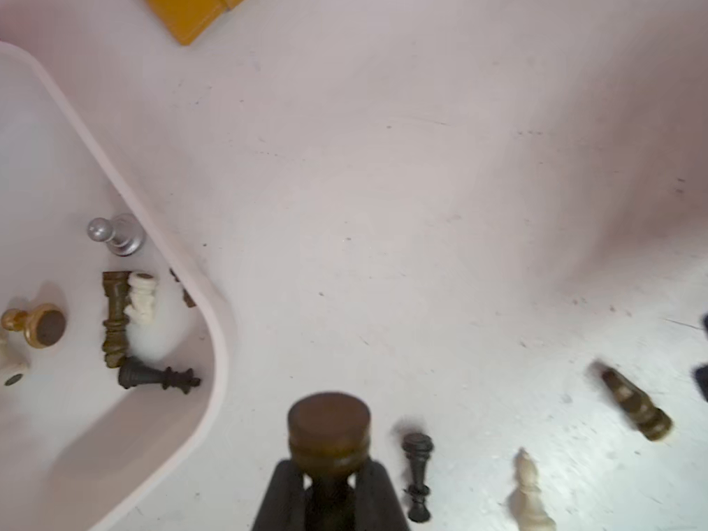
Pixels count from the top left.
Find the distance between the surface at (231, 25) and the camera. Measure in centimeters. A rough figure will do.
30cm
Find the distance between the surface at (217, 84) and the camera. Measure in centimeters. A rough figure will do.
29cm
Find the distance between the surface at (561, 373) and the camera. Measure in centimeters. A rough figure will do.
28cm
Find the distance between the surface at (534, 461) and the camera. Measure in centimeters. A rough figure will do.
28cm
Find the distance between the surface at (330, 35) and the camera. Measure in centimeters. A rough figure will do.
29cm
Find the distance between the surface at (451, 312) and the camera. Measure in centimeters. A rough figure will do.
29cm
